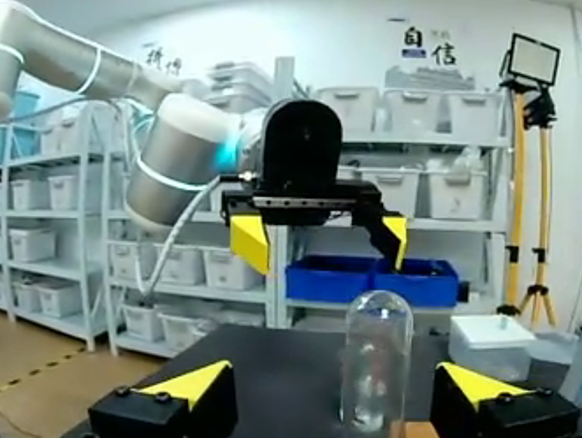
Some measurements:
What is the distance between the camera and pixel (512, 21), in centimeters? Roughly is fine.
~201 centimeters

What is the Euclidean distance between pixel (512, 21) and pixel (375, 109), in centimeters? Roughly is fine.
~142 centimeters

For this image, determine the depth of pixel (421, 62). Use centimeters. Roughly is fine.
~219 centimeters

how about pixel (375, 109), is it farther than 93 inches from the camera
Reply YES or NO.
NO

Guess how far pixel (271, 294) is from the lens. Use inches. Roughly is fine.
~75 inches

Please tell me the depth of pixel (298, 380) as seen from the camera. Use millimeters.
~484 millimeters

